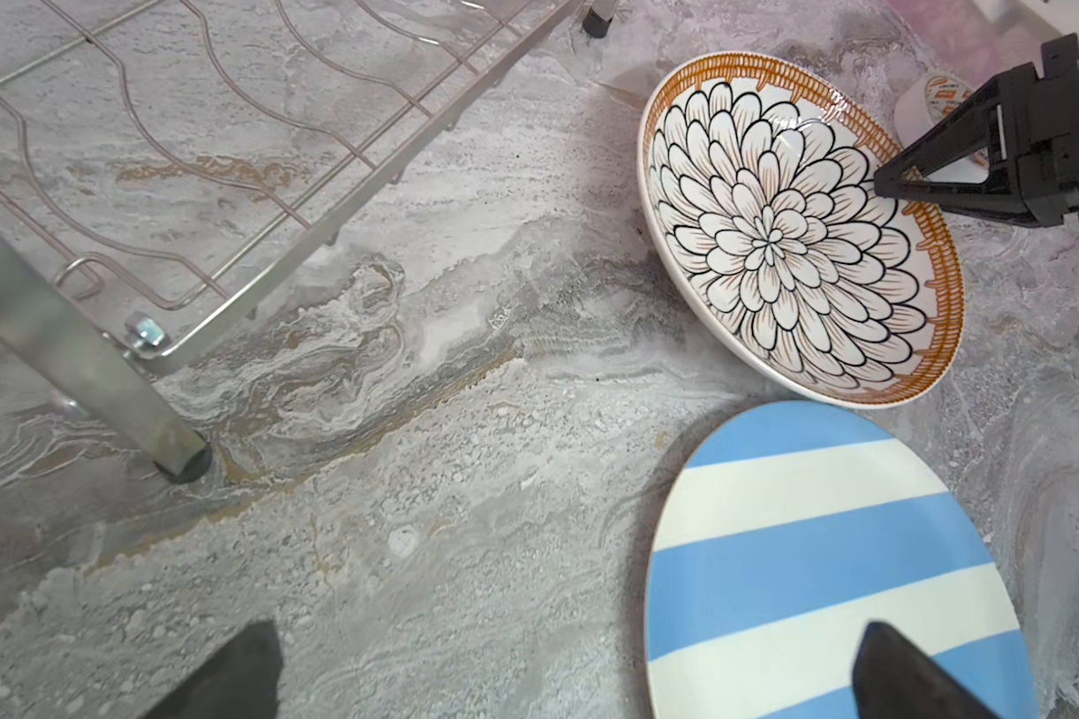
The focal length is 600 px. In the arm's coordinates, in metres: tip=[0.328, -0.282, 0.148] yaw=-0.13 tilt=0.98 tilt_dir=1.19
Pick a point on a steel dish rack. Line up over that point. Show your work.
Steel dish rack: at (163, 15)
Where the gripper would land: (426, 651)
Error right in the image ≈ -0.143 m
Error up in the image ≈ 0.242 m
Image right, in the arm's axes = (cos(yaw), sin(yaw)) = (cos(-0.13), sin(-0.13)) = (0.992, -0.130)
Image up, in the arm's axes = (-sin(yaw), cos(yaw)) = (0.130, 0.992)
Move = error right · image right + error up · image up = -0.143 · (0.992, -0.130) + 0.242 · (0.130, 0.992) = (-0.110, 0.259) m
New position = tip + move = (0.328, -0.282) + (-0.110, 0.259) = (0.218, -0.023) m
Distance to move = √((-0.110)² + 0.259²) = 0.281 m
Already lined up (within 0.02 m)? 0.281 ≥ 0.02, so no
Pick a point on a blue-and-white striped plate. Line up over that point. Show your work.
Blue-and-white striped plate: at (816, 534)
Where the gripper would land: (426, 651)
Error right in the image ≈ 0.177 m
Error up in the image ≈ 0.043 m
Image right, in the arm's axes = (cos(yaw), sin(yaw)) = (cos(-0.13), sin(-0.13)) = (0.992, -0.130)
Image up, in the arm's axes = (-sin(yaw), cos(yaw)) = (0.130, 0.992)
Move = error right · image right + error up · image up = 0.177 · (0.992, -0.130) + 0.043 · (0.130, 0.992) = (0.181, 0.020) m
New position = tip + move = (0.328, -0.282) + (0.181, 0.020) = (0.509, -0.262) m
Distance to move = √(0.181² + 0.020²) = 0.182 m
Already lined up (within 0.02 m)? 0.182 ≥ 0.02, so no
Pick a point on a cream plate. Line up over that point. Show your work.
Cream plate: at (816, 269)
Where the gripper would land: (426, 651)
Error right in the image ≈ 0.209 m
Error up in the image ≈ 0.185 m
Image right, in the arm's axes = (cos(yaw), sin(yaw)) = (cos(-0.13), sin(-0.13)) = (0.992, -0.130)
Image up, in the arm's axes = (-sin(yaw), cos(yaw)) = (0.130, 0.992)
Move = error right · image right + error up · image up = 0.209 · (0.992, -0.130) + 0.185 · (0.130, 0.992) = (0.231, 0.156) m
New position = tip + move = (0.328, -0.282) + (0.231, 0.156) = (0.559, -0.126) m
Distance to move = √(0.231² + 0.156²) = 0.279 m
Already lined up (within 0.02 m)? 0.279 ≥ 0.02, so no
